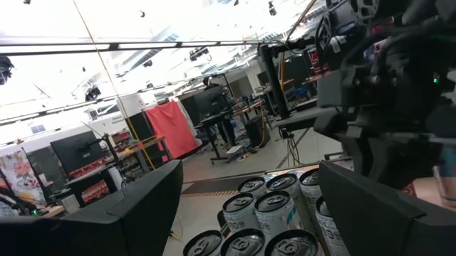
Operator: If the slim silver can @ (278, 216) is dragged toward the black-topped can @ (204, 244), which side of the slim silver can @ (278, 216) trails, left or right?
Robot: right
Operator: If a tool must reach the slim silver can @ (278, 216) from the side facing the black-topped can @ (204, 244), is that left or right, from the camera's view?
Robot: left
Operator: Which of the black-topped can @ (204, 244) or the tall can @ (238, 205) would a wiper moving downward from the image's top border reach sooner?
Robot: the tall can
